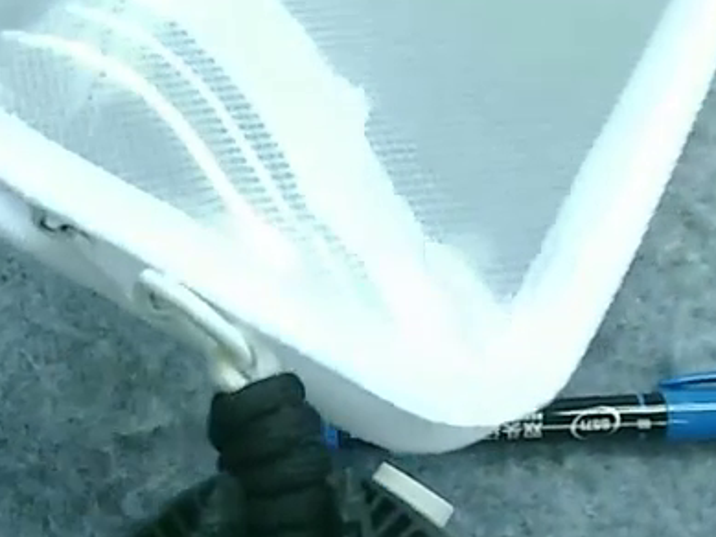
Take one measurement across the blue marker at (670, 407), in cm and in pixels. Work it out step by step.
Real size ~ 1.4 cm
Opposite edges: (670, 379), (672, 440)
Apparent size = sqrt((672 - 670)**2 + (440 - 379)**2) = 61 px
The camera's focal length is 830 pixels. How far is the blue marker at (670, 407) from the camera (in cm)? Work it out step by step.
Distance from the camera = focal length * real size / apparent size = 830 * 1.4 / 61 = 19.0 cm
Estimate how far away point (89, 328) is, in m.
0.218
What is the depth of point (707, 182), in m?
0.210
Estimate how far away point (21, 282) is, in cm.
22.2
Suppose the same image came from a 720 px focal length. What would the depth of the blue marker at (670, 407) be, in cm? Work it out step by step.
Distance from the camera = focal length * real size / apparent size = 720 * 1.4 / 61 = 16.5 cm
